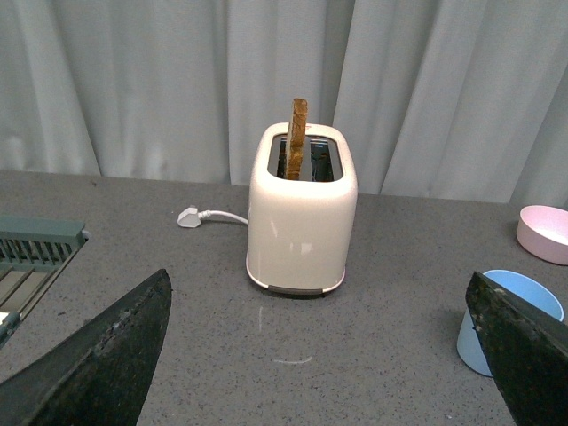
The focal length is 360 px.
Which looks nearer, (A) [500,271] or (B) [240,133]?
(A) [500,271]

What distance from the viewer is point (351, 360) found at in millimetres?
406

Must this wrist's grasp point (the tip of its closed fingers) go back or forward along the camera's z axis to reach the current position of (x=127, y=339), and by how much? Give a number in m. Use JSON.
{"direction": "back", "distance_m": 0.026}

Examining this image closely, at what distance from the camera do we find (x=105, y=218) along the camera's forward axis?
618mm

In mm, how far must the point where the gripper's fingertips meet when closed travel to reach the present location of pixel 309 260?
339

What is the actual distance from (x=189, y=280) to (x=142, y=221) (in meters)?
0.182

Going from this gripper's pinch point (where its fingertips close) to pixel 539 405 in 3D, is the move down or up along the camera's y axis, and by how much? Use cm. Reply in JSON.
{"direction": "down", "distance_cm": 2.2}

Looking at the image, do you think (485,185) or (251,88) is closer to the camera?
(251,88)

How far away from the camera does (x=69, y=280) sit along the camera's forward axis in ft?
1.609

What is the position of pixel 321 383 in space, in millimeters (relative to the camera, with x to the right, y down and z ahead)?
(41, 179, 381)

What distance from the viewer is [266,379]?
15.02 inches

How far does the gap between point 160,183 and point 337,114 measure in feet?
1.257

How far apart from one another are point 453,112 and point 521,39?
14.1 cm

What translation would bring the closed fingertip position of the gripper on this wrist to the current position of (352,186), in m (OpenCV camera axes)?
(0.070, -0.055, 0.311)

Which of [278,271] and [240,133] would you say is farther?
[240,133]

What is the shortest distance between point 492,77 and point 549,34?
0.093 m

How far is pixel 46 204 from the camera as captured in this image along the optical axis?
64.7cm

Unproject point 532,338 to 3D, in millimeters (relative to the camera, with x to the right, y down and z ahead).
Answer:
(54, 26, 76)

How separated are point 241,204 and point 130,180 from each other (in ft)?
0.835

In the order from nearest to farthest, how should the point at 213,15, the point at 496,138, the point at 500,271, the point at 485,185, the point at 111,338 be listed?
the point at 111,338
the point at 500,271
the point at 213,15
the point at 496,138
the point at 485,185

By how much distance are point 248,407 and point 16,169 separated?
2.389ft

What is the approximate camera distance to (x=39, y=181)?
0.718 m

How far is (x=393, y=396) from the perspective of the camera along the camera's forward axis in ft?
1.223

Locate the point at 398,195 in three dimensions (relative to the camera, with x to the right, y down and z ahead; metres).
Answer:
(0.238, -0.047, 0.730)

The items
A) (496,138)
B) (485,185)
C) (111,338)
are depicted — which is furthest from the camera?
(485,185)

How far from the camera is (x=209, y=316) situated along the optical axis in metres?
0.448

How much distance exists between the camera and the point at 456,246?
0.599m
